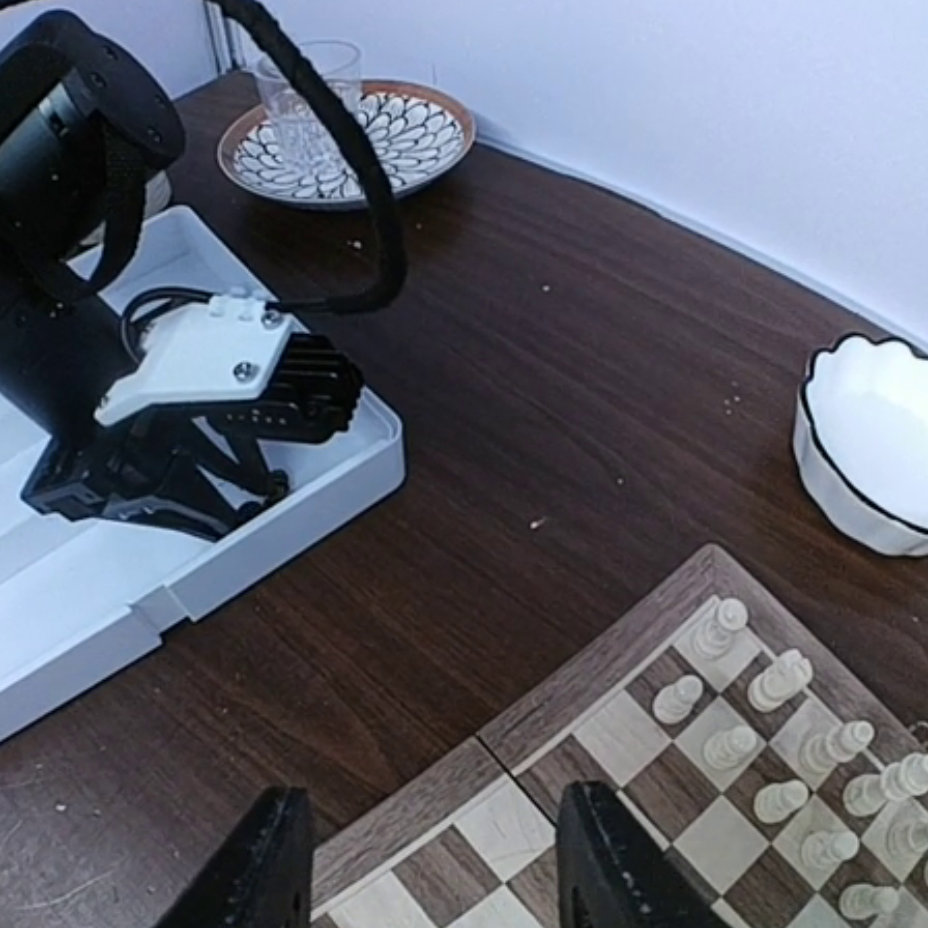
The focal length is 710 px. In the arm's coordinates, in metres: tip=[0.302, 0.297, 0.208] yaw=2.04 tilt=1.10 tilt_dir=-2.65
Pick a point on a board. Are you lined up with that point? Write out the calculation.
Board: at (448, 864)
Where the gripper would land if lowered straight down: (452, 884)
Error right in the image ≈ -0.002 m
Error up in the image ≈ 0.008 m
Image right, in the arm's axes = (cos(yaw), sin(yaw)) = (cos(2.04), sin(2.04)) = (-0.452, 0.892)
Image up, in the arm's axes = (-sin(yaw), cos(yaw)) = (-0.892, -0.452)
Move = error right × image right + error up × image up = -0.002 × (-0.452, 0.892) + 0.008 × (-0.892, -0.452) = (-0.006, -0.005) m
Target = tip + move = (0.302, 0.297) + (-0.006, -0.005) = (0.296, 0.292) m
Length of the move = √((-0.006)² + (-0.005)²) = 0.008 m
Lined up (within 0.02 m)? 0.008 < 0.02, so yes
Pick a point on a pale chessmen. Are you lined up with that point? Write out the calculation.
Pale chessmen: at (784, 678)
Where the gripper would land if lowered straight down: (452, 884)
Error right in the image ≈ 0.130 m
Error up in the image ≈ 0.063 m
Image right, in the arm's axes = (cos(yaw), sin(yaw)) = (cos(2.04), sin(2.04)) = (-0.452, 0.892)
Image up, in the arm's axes = (-sin(yaw), cos(yaw)) = (-0.892, -0.452)
Move = error right × image right + error up × image up = 0.130 × (-0.452, 0.892) + 0.063 × (-0.892, -0.452) = (-0.115, 0.087) m
Target = tip + move = (0.302, 0.297) + (-0.115, 0.087) = (0.187, 0.384) m
Length of the move = √((-0.115)² + 0.087²) = 0.144 m
Lined up (within 0.02 m)? 0.144 ≥ 0.02, so no
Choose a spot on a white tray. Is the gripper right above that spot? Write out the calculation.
White tray: at (7, 605)
Where the gripper would land if lowered straight down: (452, 884)
Error right in the image ≈ -0.231 m
Error up in the image ≈ 0.120 m
Image right, in the arm's axes = (cos(yaw), sin(yaw)) = (cos(2.04), sin(2.04)) = (-0.452, 0.892)
Image up, in the arm's axes = (-sin(yaw), cos(yaw)) = (-0.892, -0.452)
Move = error right × image right + error up × image up = -0.231 × (-0.452, 0.892) + 0.120 × (-0.892, -0.452) = (-0.003, -0.260) m
Target = tip + move = (0.302, 0.297) + (-0.003, -0.260) = (0.299, 0.037) m
Length of the move = √((-0.003)² + (-0.260)²) = 0.260 m
Lined up (within 0.02 m)? 0.260 ≥ 0.02, so no
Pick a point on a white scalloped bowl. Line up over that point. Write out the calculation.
White scalloped bowl: at (900, 454)
Where the gripper would land if lowered straight down: (452, 884)
Error right in the image ≈ 0.273 m
Error up in the image ≈ 0.202 m
Image right, in the arm's axes = (cos(yaw), sin(yaw)) = (cos(2.04), sin(2.04)) = (-0.452, 0.892)
Image up, in the arm's axes = (-sin(yaw), cos(yaw)) = (-0.892, -0.452)
Move = error right × image right + error up × image up = 0.273 × (-0.452, 0.892) + 0.202 × (-0.892, -0.452) = (-0.304, 0.152) m
Target = tip + move = (0.302, 0.297) + (-0.304, 0.152) = (-0.002, 0.449) m
Length of the move = √((-0.304)² + 0.152²) = 0.340 m
Lined up before the move (within 0.02 m)? 0.340 ≥ 0.02, so no
